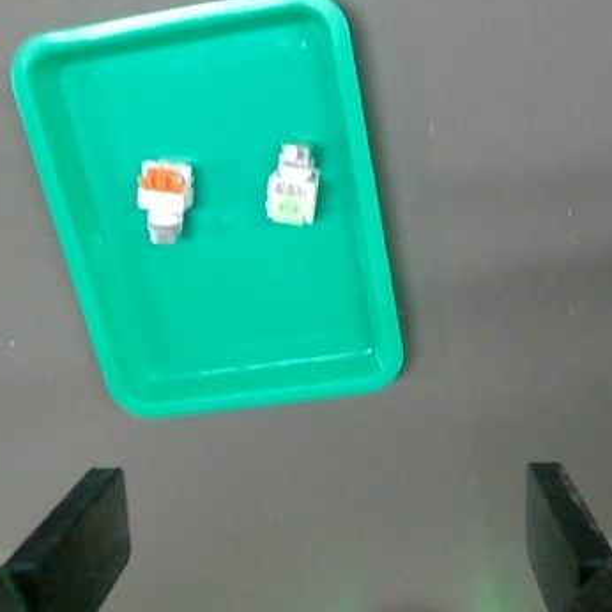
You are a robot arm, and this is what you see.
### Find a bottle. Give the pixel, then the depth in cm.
I can't see the bottle here.

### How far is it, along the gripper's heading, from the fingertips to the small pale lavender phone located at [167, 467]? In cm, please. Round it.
There isn't a small pale lavender phone in this view.

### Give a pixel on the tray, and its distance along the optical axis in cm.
[246, 299], 60 centimetres

